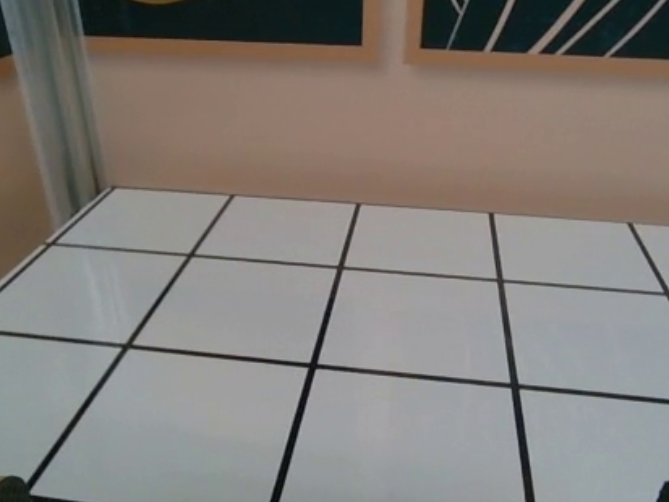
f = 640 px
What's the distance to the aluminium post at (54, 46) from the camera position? 18.4in
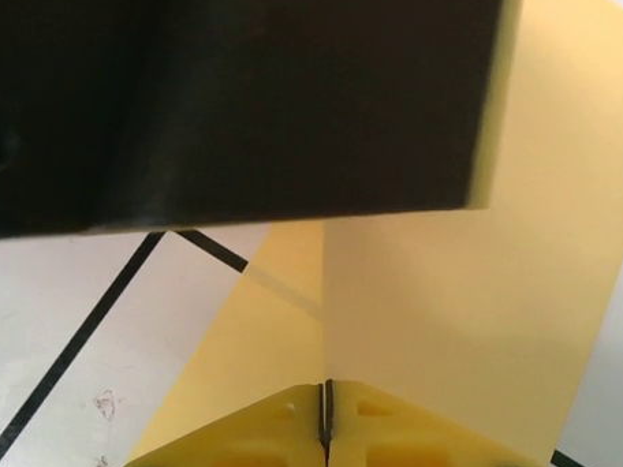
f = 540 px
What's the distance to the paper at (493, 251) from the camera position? 6.4in
